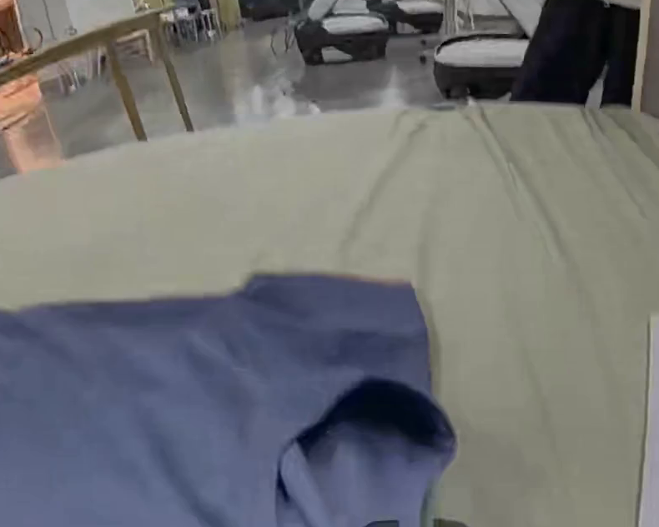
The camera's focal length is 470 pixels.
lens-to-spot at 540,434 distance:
29 centimetres
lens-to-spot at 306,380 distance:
36 centimetres
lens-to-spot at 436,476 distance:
28 centimetres
